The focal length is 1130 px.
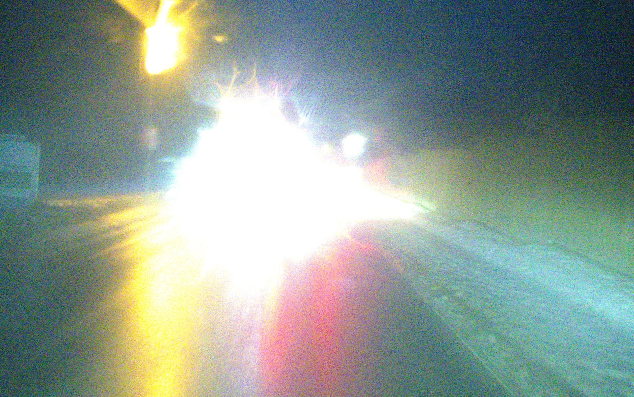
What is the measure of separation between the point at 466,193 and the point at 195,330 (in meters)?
21.1

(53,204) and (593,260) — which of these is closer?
(593,260)

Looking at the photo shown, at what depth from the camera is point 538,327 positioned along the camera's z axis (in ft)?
35.1

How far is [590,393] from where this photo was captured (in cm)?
752

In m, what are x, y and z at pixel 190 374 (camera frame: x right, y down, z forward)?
(-0.97, 1.38, 8.78)

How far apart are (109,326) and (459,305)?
3.97m

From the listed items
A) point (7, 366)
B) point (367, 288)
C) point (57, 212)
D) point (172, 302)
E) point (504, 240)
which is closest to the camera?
point (7, 366)

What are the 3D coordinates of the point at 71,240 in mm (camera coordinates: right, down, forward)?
(-4997, 940, 23244)

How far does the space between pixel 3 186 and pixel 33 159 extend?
3.64ft

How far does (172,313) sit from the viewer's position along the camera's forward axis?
41.5 ft

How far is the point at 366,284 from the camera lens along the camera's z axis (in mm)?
15669

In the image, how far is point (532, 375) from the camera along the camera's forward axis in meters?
8.48

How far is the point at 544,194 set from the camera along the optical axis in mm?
20446

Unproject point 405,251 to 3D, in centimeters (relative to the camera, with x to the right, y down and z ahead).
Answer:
(170, 105, 2109)

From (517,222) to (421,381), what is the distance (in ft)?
49.1

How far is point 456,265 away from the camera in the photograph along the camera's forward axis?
1766cm

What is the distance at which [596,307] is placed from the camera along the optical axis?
12.5m

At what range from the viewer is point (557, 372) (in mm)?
8432

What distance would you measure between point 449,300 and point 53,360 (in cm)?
520

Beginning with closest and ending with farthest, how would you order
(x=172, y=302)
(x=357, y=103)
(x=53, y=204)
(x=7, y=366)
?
(x=7, y=366)
(x=172, y=302)
(x=53, y=204)
(x=357, y=103)

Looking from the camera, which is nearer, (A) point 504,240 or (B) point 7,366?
(B) point 7,366

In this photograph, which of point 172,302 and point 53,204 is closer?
point 172,302

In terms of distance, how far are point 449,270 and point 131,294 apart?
17.5 feet
